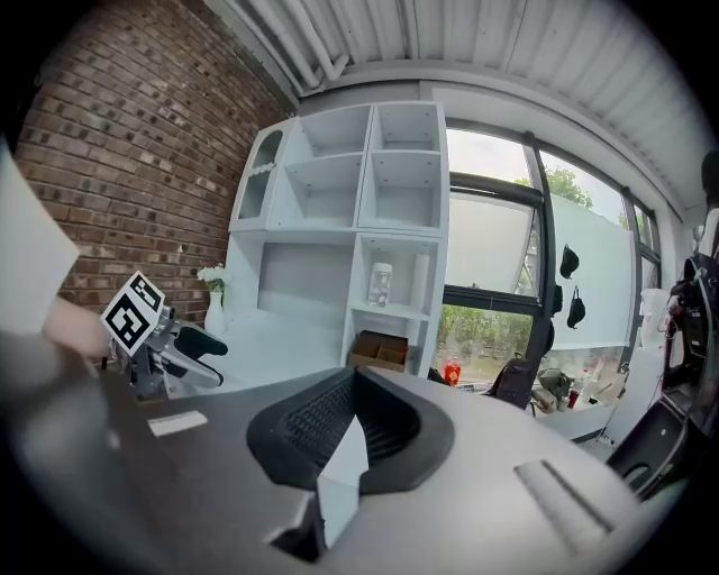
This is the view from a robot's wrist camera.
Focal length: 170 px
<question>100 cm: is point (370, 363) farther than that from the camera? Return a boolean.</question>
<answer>false</answer>
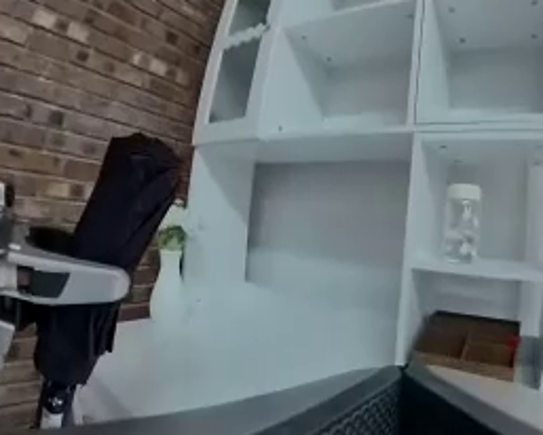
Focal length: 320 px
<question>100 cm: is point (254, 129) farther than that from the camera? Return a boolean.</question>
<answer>false</answer>
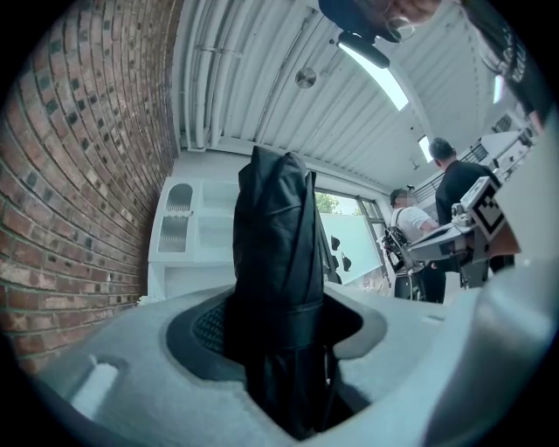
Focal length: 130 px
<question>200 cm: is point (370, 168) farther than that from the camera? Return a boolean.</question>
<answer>true</answer>
